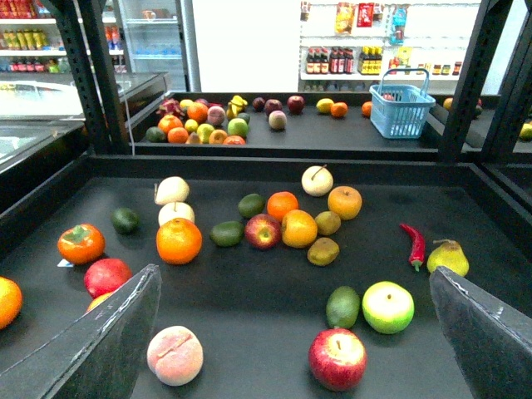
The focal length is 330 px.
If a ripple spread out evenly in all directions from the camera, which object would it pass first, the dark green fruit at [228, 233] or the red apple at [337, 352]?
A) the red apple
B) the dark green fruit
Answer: A
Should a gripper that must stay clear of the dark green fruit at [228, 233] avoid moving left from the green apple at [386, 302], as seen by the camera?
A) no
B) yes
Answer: B
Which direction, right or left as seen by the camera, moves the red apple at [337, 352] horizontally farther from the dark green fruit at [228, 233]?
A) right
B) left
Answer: A
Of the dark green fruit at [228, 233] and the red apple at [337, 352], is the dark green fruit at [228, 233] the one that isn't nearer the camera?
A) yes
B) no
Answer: A
